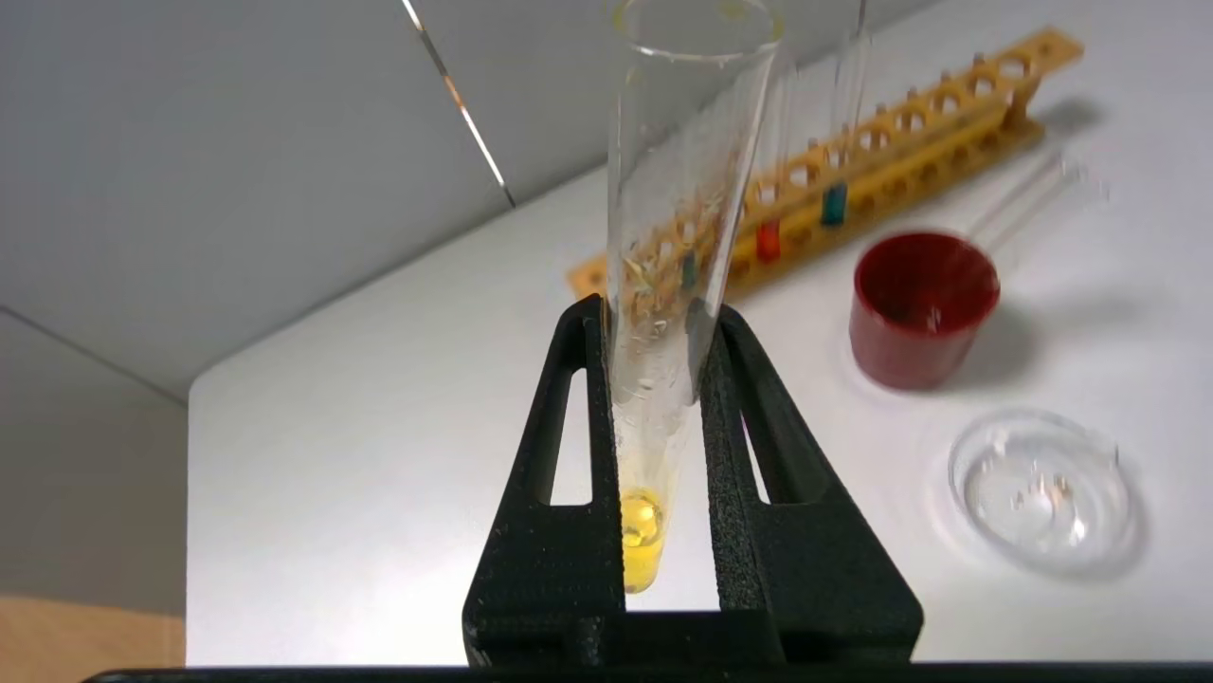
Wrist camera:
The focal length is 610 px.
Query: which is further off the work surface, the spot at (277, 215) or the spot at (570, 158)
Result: The spot at (277, 215)
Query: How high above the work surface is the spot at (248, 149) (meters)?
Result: Roughly 0.179 m
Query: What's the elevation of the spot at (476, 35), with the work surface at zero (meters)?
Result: Roughly 0.174 m
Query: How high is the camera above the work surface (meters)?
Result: Roughly 0.433 m
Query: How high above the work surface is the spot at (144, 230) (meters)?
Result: Roughly 0.162 m
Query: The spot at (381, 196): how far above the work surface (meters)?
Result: Roughly 0.079 m
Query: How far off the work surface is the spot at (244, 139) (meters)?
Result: Roughly 0.188 m
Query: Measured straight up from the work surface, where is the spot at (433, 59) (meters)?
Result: Roughly 0.173 m
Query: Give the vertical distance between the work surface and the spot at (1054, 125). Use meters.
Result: Roughly 0.000 m
